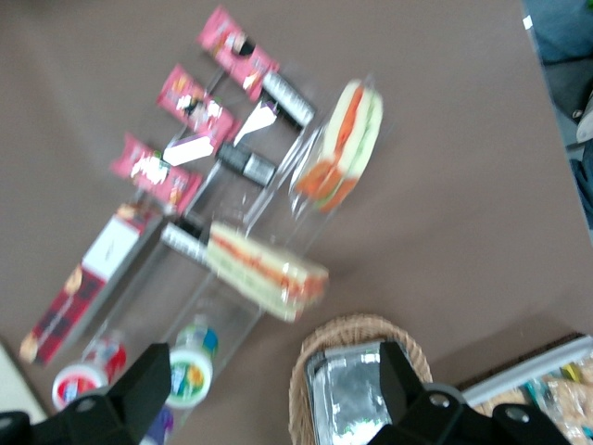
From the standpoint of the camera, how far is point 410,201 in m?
0.598

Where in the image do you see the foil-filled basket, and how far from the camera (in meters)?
(358, 389), 0.557 meters

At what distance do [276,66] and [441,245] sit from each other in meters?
0.393

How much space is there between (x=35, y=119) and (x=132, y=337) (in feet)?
1.214

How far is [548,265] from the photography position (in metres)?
0.630

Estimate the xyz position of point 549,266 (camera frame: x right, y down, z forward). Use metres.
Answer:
(0.445, 0.078, 0.630)

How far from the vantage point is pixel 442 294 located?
620 mm

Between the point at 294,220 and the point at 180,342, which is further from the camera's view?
the point at 294,220

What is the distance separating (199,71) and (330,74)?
0.204 metres

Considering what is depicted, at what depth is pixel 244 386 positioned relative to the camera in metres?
0.606

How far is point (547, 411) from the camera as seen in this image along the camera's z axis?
586mm

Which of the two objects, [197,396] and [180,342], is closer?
[197,396]

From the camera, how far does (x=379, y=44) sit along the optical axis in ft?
1.859

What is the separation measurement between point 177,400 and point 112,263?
19.8 centimetres

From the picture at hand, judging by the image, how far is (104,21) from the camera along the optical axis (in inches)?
20.84

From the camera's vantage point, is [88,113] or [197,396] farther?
[88,113]

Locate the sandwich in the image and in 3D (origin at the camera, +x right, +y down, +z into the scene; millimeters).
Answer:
(348, 144), at (47, -76, 345)

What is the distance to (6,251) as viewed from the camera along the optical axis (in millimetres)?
551

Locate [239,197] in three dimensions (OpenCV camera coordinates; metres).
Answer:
(-0.097, -0.041, 0.568)

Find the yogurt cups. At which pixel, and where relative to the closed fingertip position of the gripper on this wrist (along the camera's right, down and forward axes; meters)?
[190,365], offset (-0.104, 0.094, 0.211)
